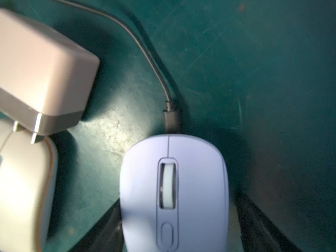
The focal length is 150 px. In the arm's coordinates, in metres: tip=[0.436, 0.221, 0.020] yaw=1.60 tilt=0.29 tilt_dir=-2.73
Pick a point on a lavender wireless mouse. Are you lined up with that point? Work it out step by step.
Lavender wireless mouse: pixel (174, 191)
Where the gripper would land: (180, 207)
Error right in the picture ~ 0.000 m
Error up in the picture ~ 0.024 m
Picture right, in the arm's axes = (cos(yaw), sin(yaw)) = (cos(1.60), sin(1.60)) = (-0.029, 1.000)
Picture up, in the arm's axes = (-sin(yaw), cos(yaw)) = (-1.000, -0.029)
Move = error right * picture right + error up * picture up = 0.000 * (-0.029, 1.000) + 0.024 * (-1.000, -0.029) = (-0.024, -0.001) m
Target = tip + move = (0.436, 0.221) + (-0.024, -0.001) = (0.412, 0.220) m
Length of the move = sqrt((-0.024)**2 + (-0.001)**2) = 0.024 m
Lined up (within 0.02 m)? 0.024 >= 0.02, so no
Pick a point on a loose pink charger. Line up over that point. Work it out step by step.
Loose pink charger: pixel (36, 69)
Where the gripper would land: (180, 207)
Error right in the picture ~ -0.067 m
Error up in the picture ~ 0.078 m
Picture right, in the arm's axes = (cos(yaw), sin(yaw)) = (cos(1.60), sin(1.60)) = (-0.029, 1.000)
Picture up, in the arm's axes = (-sin(yaw), cos(yaw)) = (-1.000, -0.029)
Move = error right * picture right + error up * picture up = -0.067 * (-0.029, 1.000) + 0.078 * (-1.000, -0.029) = (-0.076, -0.069) m
Target = tip + move = (0.436, 0.221) + (-0.076, -0.069) = (0.360, 0.152) m
Length of the move = sqrt((-0.076)**2 + (-0.069)**2) = 0.103 m
Lined up before the move (within 0.02 m)? 0.103 >= 0.02, so no
